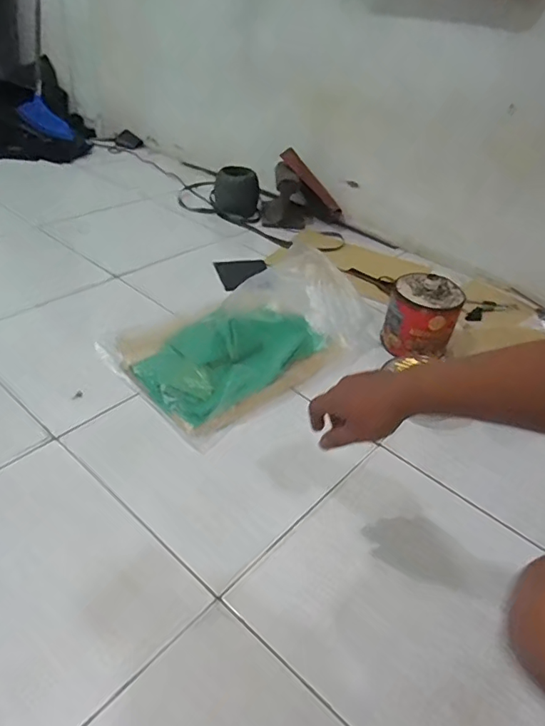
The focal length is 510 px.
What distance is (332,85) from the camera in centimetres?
153.0

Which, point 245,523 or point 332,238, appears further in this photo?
point 332,238

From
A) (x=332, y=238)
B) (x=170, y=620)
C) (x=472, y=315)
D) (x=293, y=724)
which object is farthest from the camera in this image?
(x=332, y=238)

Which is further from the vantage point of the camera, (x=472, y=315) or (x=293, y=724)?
(x=472, y=315)

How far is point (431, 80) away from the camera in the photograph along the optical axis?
4.459 ft

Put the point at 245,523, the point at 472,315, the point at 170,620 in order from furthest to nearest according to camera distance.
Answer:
the point at 472,315
the point at 245,523
the point at 170,620

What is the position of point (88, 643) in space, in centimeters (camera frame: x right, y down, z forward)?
(-22.3, 33.9, 61.6)

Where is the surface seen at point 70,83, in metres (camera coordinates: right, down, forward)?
(-0.851, -1.178, 2.146)

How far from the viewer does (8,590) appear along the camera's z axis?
0.657 meters

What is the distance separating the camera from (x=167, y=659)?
599 mm

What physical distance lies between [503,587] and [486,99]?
115.4 centimetres

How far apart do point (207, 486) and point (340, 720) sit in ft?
1.223

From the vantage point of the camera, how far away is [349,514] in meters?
0.791

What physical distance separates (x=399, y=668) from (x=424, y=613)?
0.264 feet

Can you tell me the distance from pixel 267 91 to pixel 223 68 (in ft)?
0.681

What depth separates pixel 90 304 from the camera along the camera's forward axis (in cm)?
117.1

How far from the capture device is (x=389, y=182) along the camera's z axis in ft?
5.194

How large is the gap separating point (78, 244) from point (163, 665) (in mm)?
1213

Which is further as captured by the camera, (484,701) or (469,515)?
(469,515)

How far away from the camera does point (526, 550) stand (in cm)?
77.4

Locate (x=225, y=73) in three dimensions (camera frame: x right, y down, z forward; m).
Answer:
(-0.171, -1.044, 1.837)

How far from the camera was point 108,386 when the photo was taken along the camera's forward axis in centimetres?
98.2

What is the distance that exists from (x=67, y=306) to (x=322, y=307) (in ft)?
1.906
